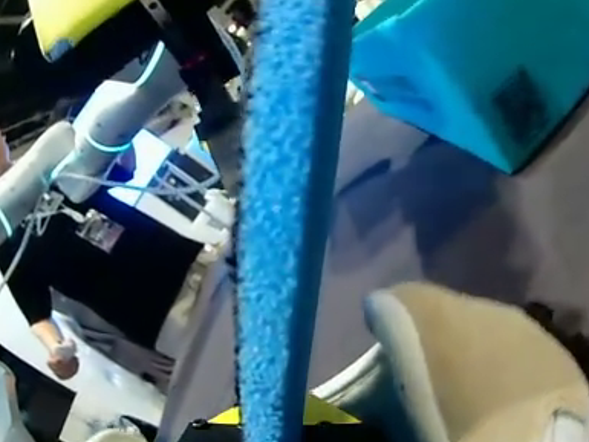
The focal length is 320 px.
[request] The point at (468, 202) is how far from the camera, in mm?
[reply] 232 millimetres
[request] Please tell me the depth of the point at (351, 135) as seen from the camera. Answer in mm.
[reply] 596 millimetres
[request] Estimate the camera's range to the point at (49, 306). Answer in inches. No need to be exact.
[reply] 27 inches
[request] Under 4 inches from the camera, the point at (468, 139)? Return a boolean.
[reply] false
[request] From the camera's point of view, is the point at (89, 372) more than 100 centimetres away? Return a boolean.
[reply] true
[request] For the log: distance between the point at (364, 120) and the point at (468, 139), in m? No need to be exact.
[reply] 0.37 metres
